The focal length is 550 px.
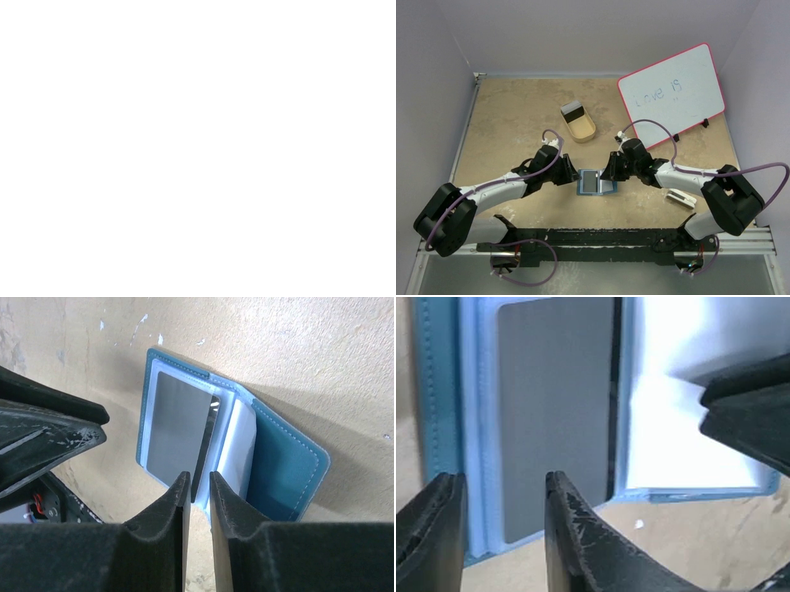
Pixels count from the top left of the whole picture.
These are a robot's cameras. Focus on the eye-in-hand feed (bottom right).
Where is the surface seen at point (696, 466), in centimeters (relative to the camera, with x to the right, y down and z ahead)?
(4.1, 0.8, 23.2)

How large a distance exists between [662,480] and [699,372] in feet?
0.162

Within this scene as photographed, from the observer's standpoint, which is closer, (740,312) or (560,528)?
(560,528)

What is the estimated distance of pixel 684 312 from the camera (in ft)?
0.668

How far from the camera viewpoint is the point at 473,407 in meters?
0.172

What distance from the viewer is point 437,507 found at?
0.110m

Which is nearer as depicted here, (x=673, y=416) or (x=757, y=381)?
(x=757, y=381)

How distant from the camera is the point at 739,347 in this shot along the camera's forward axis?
210 mm

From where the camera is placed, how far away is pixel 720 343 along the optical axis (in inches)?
8.21

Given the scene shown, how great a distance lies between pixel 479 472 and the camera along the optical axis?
0.591ft

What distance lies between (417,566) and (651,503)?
195 mm

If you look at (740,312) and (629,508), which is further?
(629,508)

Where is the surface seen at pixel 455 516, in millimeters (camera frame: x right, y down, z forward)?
(-30, 15, 119)

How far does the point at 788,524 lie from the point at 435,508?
1.057 feet

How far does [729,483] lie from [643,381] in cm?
5.9

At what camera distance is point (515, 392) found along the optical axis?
179 mm

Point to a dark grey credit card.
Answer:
[558, 399]

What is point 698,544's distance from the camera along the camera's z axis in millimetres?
315

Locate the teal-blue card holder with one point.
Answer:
(434, 373)
